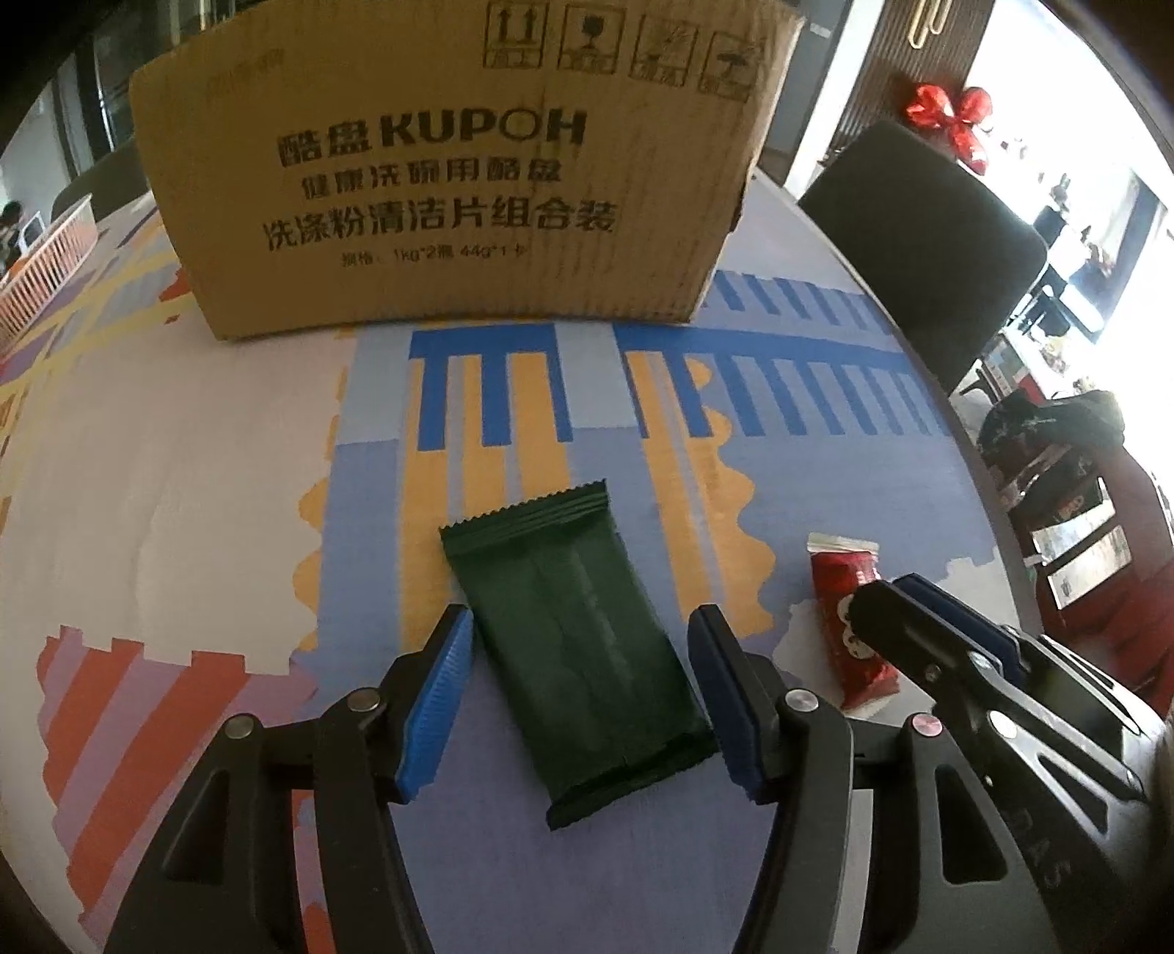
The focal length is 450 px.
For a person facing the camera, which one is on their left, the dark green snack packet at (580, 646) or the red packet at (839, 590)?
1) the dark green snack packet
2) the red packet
2)
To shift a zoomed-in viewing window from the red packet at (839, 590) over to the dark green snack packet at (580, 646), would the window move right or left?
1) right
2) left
2)
